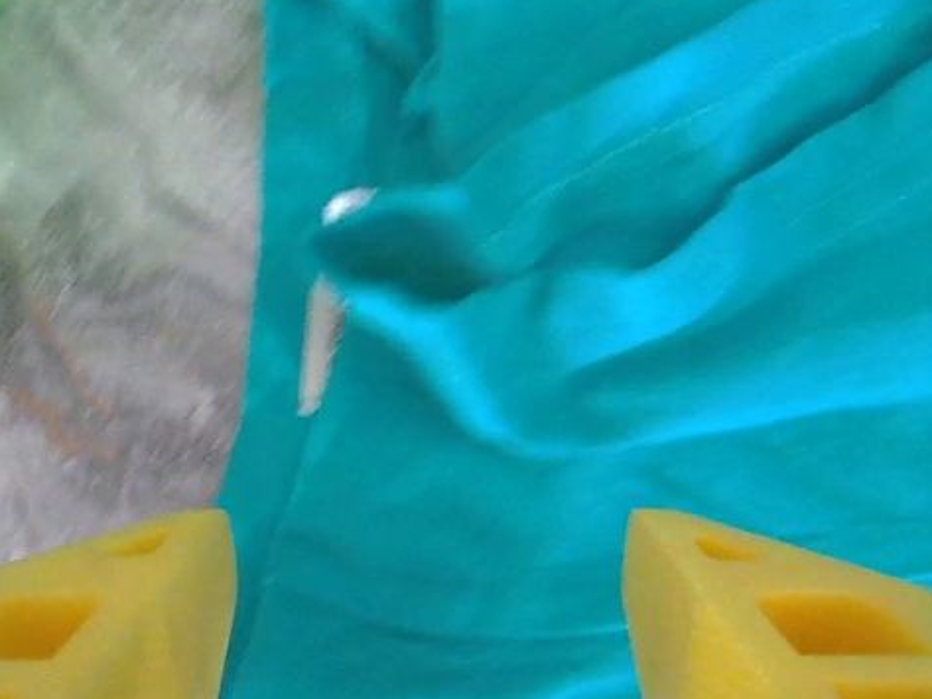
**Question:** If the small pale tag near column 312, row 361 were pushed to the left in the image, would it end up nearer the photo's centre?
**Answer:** no

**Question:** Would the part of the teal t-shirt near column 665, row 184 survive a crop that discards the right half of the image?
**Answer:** no

